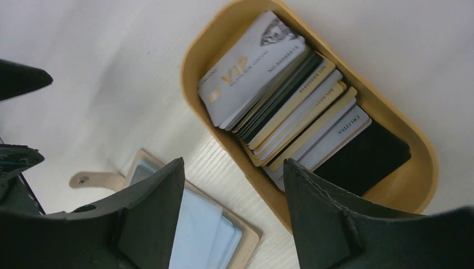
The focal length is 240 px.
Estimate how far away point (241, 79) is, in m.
0.181
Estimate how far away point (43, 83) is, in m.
0.212
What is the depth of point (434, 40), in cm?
16.7
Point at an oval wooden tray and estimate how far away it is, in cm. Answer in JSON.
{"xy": [405, 190], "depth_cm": 16.1}
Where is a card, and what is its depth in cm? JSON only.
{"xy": [270, 45], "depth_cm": 17.3}
